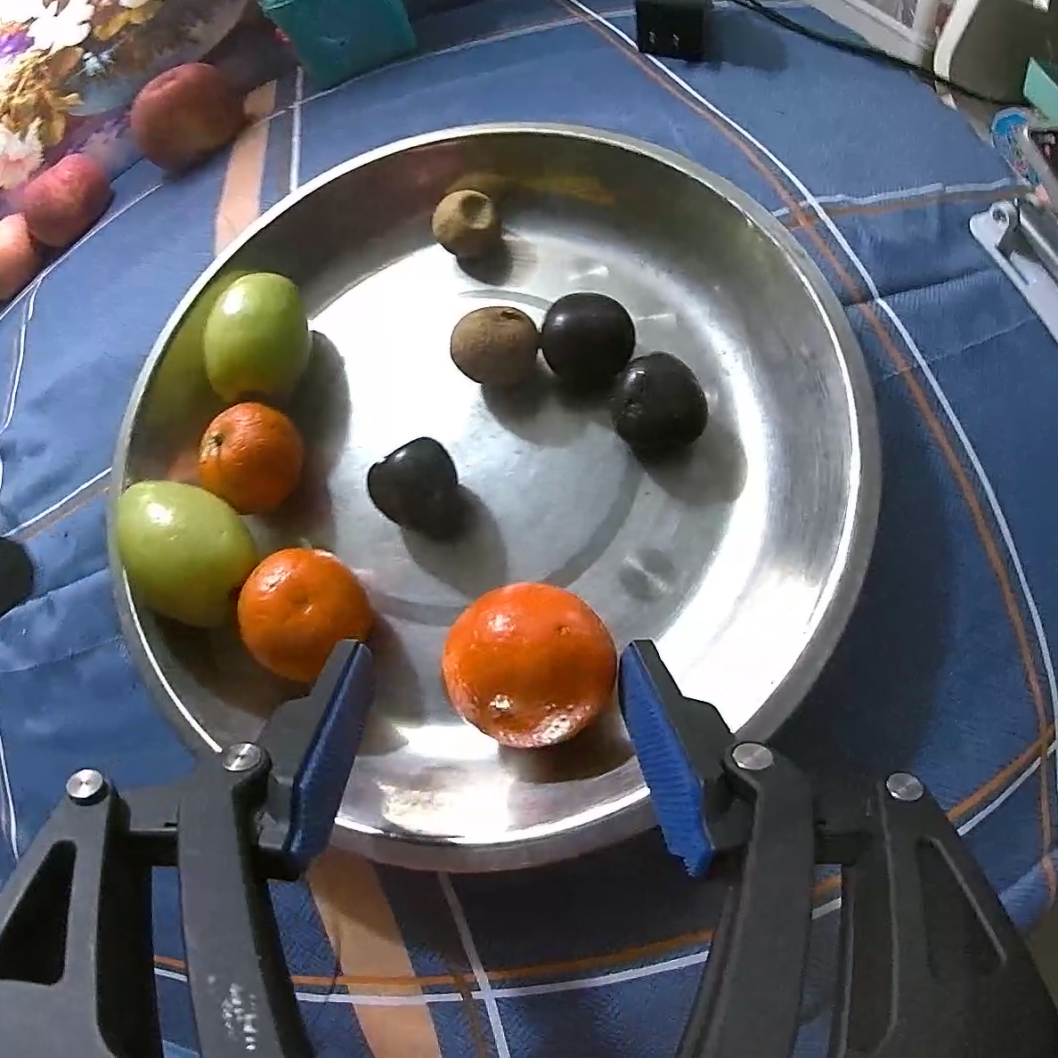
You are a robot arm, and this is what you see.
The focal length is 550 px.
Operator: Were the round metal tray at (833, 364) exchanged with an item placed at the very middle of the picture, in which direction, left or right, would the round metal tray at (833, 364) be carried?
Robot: left
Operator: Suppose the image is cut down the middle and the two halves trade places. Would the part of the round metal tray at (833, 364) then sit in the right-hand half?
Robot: no
